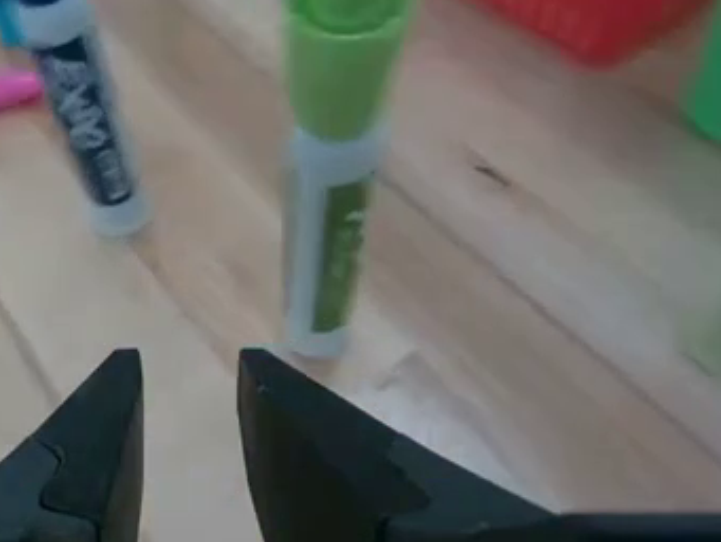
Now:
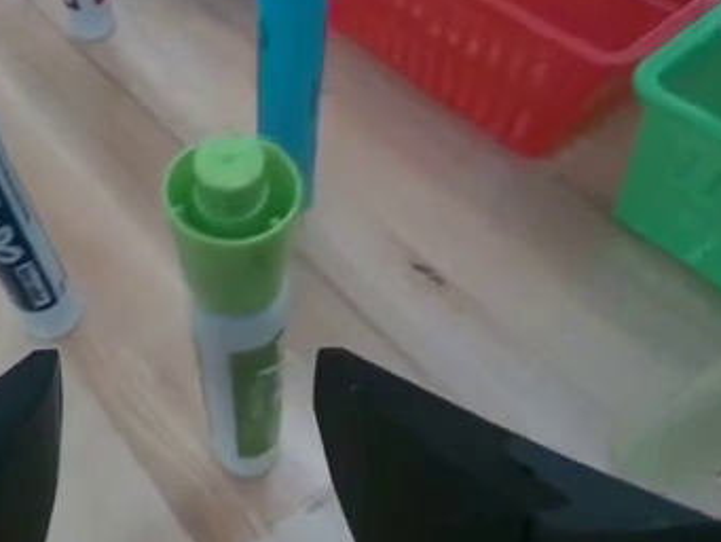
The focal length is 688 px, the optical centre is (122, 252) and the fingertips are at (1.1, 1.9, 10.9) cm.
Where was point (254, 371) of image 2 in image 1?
[344, 215]
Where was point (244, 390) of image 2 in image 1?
[331, 240]
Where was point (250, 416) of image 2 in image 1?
[333, 274]
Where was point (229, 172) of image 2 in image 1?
out of view
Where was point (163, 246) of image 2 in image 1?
[231, 151]
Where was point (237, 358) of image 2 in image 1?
[332, 195]
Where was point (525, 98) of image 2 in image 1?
[596, 1]
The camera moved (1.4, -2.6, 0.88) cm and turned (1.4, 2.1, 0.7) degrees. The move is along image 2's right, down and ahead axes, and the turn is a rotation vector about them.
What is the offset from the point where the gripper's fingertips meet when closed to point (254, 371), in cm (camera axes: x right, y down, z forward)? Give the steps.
Same point in image 1: (344, 215)
Lens distortion: small
Without the rotation = (344, 215) rotated by (-1.4, -2.1, -0.7) degrees = (316, 230)
Parallax in y = 230 - 371 = -141 px
Pixels from centre = 230 - 252 = -22 px
Depth = (focal length · move down - pixels from centre · move ahead) / parallax = (688 · (-2.6) - (-22) · 0.88) / (-141) = (-1788.8 - (-19.36)) / (-141) = -1769.44 / (-141) = 12.5 cm
Right of the camera = (x - centre x) · depth / focal length = (254 - 122) · 12.5 / 688 = 2.4 cm
Down from the camera = (y - centre y) · depth / focal length = (371 - 252) · 12.5 / 688 = 2.2 cm
Offset = (right, down, depth) - fingertips = (2.4, 2.2, 12.5) - (1.1, 1.9, 10.9) = (1.3, 0.3, 1.6) cm
If I closed now, would that point be between the fingertips? maybe
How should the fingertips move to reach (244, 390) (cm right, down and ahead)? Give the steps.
Same point in image 1: (331, 240)
Lens distortion: small
Without the rotation = (331, 240) rotated by (-1.4, -2.1, -0.7) degrees = (304, 254)
Parallax in y = 254 - 390 = -136 px
Pixels from centre = 254 - 252 = 2 px
Depth = (focal length · move down - pixels from centre · move ahead) / parallax = (688 · (-2.6) - 2 · 0.88) / (-136) = (-1788.8 - 1.76) / (-136) = -1790.56 / (-136) = 13.2 cm
Right of the camera = (x - centre x) · depth / focal length = (244 - 122) · 13.2 / 688 = 2.3 cm
Down from the camera = (y - centre y) · depth / focal length = (390 - 252) · 13.2 / 688 = 2.6 cm
Offset = (right, down, depth) - fingertips = (2.3, 2.6, 13.2) - (1.1, 1.9, 10.9) = (1.2, 0.7, 2.3) cm
If I closed now, would that point be between the fingertips? no
